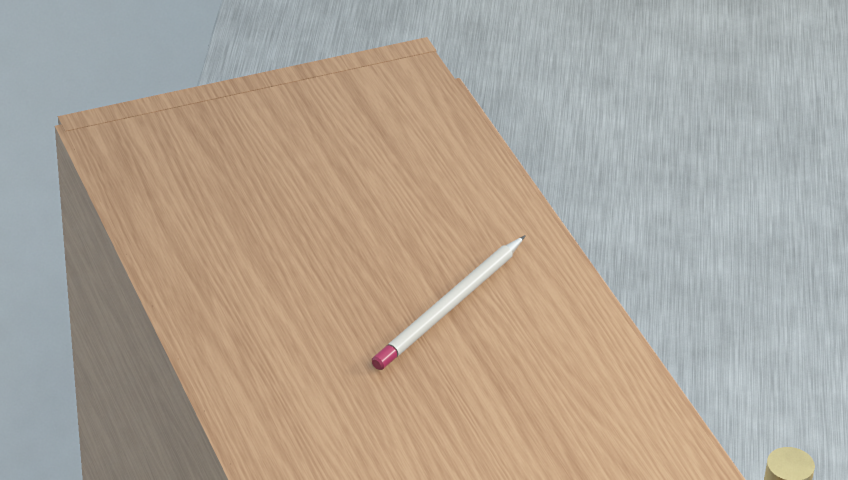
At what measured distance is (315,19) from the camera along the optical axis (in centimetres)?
229.6

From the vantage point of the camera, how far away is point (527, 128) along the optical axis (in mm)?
2178

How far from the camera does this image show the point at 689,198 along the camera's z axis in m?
2.110

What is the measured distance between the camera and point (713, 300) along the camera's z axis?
2.008 m

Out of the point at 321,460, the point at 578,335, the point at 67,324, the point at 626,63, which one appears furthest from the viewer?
the point at 67,324

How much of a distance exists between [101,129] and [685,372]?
0.820 m

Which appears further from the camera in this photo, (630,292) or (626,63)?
(626,63)

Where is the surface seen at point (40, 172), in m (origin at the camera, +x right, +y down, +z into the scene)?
(-0.540, -0.095, 3.433)

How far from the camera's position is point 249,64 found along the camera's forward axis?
2.238 meters

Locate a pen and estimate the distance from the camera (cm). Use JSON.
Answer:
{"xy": [444, 305], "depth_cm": 112.4}

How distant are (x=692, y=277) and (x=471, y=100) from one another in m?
0.781

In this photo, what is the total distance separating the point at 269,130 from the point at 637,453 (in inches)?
11.09

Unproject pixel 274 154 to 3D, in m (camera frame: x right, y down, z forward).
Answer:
(-0.075, -0.043, 1.217)

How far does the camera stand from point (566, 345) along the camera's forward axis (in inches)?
43.94

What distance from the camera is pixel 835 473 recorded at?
1860 millimetres

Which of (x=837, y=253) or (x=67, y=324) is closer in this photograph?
(x=837, y=253)

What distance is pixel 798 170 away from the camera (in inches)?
84.45

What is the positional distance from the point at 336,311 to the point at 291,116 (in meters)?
0.150
